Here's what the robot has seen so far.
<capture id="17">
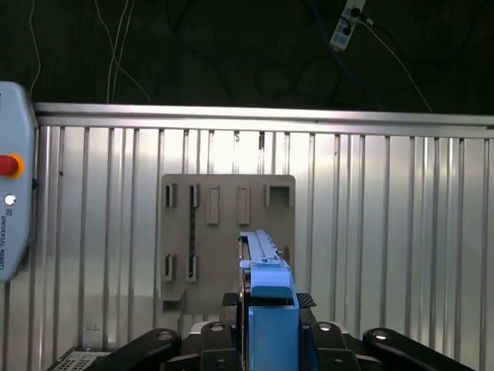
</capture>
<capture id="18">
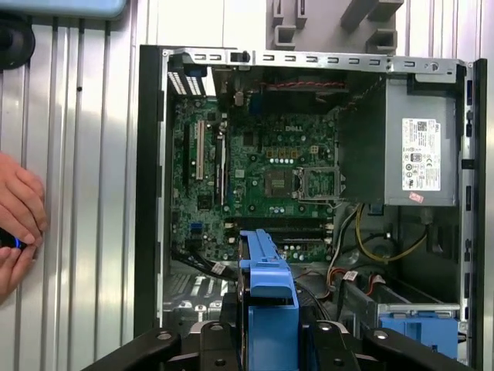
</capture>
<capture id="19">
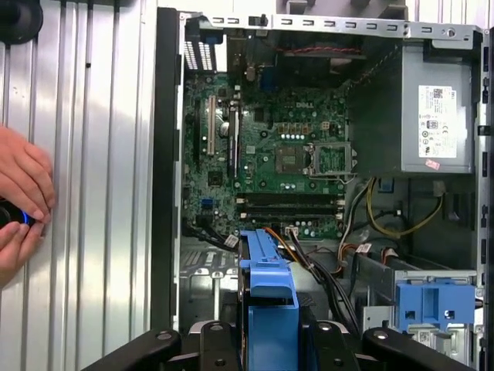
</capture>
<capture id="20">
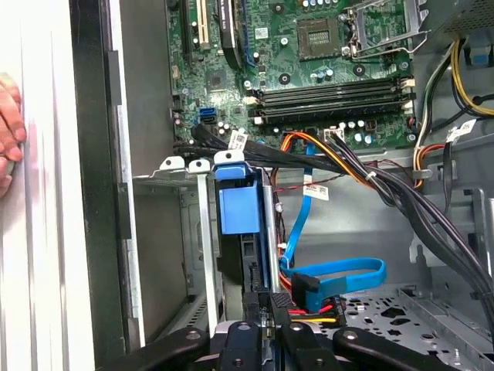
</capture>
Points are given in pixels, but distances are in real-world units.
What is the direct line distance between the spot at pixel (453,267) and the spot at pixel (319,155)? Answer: 5.4 inches.
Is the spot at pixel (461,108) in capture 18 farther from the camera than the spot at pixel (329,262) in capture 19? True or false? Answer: False.
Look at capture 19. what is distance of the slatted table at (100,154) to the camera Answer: 18.5 inches.
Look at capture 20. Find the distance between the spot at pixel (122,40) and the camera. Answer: 7.1 inches.
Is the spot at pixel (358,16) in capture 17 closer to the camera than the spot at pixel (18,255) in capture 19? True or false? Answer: False.
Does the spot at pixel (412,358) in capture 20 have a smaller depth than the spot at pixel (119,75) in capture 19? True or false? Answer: True.
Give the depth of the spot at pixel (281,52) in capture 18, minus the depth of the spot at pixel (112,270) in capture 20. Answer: 5.5 inches.
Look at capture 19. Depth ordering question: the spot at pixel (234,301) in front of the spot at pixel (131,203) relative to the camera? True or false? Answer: True.
